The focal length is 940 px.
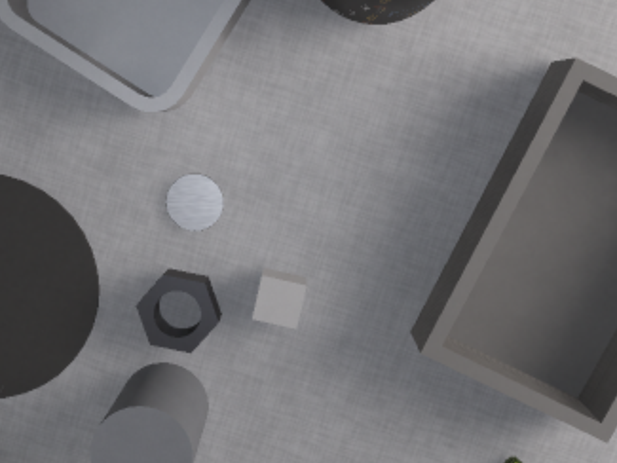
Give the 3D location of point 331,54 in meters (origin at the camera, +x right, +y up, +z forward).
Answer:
(0.010, 0.077, 0.409)

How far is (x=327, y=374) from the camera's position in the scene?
16.87 inches

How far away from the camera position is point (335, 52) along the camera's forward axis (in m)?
0.409

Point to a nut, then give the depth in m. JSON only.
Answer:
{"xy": [169, 333], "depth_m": 0.413}

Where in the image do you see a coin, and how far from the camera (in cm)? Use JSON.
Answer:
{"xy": [194, 202], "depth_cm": 41.5}

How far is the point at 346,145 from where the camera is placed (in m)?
0.415

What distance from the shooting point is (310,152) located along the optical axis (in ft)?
1.362

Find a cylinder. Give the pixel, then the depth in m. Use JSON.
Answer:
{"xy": [150, 435], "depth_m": 0.366}

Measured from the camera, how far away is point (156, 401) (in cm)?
37.3

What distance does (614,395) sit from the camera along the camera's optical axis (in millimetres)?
395

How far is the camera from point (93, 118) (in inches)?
16.23

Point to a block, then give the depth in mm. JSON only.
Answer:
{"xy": [280, 298], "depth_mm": 403}

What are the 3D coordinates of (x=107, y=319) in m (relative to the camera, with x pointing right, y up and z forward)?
(-0.092, -0.040, 0.424)

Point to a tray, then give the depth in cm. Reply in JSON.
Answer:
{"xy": [585, 247], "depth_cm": 41.9}

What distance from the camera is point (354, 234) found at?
0.420 m
